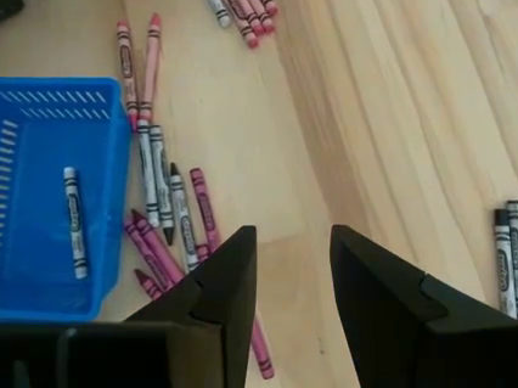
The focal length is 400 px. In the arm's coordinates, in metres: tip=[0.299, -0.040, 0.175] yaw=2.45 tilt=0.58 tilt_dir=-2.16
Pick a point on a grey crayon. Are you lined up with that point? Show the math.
Grey crayon: pixel (512, 206)
Where the gripper would land: (290, 251)
Offset right in the picture ≈ 0.159 m
Offset up in the picture ≈ 0.030 m
Picture right, in the arm's axes = (cos(yaw), sin(yaw)) = (cos(2.45), sin(2.45)) = (-0.770, 0.638)
Picture up, in the arm's axes = (-sin(yaw), cos(yaw)) = (-0.638, -0.770)
Move = offset right · picture right + offset up · picture up = 0.159 · (-0.770, 0.638) + 0.030 · (-0.638, -0.770) = (-0.142, 0.078) m
Goal = tip + move = (0.299, -0.040) + (-0.142, 0.078) = (0.157, 0.038) m
Length of the move = √((-0.142)² + 0.078²) = 0.162 m
Lined up (within 0.02 m)? 0.162 ≥ 0.02, so no
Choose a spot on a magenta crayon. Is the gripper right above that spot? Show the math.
Magenta crayon: pixel (147, 282)
Where the gripper would land: (290, 251)
Offset right in the picture ≈ -0.103 m
Offset up in the picture ≈ -0.023 m
Picture right, in the arm's axes = (cos(yaw), sin(yaw)) = (cos(2.45), sin(2.45)) = (-0.770, 0.638)
Picture up, in the arm's axes = (-sin(yaw), cos(yaw)) = (-0.638, -0.770)
Move = offset right · picture right + offset up · picture up = -0.103 · (-0.770, 0.638) + (-0.023) · (-0.638, -0.770) = (0.094, -0.048) m
Goal = tip + move = (0.299, -0.040) + (0.094, -0.048) = (0.393, -0.088) m
Length of the move = √(0.094² + (-0.048)²) = 0.106 m
Lined up (within 0.02 m)? 0.106 ≥ 0.02, so no
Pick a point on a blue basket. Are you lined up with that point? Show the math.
Blue basket: pixel (34, 125)
Where the gripper would land: (290, 251)
Offset right in the picture ≈ -0.200 m
Offset up in the picture ≈ 0.096 m
Picture right, in the arm's axes = (cos(yaw), sin(yaw)) = (cos(2.45), sin(2.45)) = (-0.770, 0.638)
Picture up, in the arm's axes = (-sin(yaw), cos(yaw)) = (-0.638, -0.770)
Move = offset right · picture right + offset up · picture up = -0.200 · (-0.770, 0.638) + 0.096 · (-0.638, -0.770) = (0.093, -0.202) m
Goal = tip + move = (0.299, -0.040) + (0.093, -0.202) = (0.392, -0.242) m
Length of the move = √(0.093² + (-0.202)²) = 0.222 m
Lined up (within 0.02 m)? 0.222 ≥ 0.02, so no
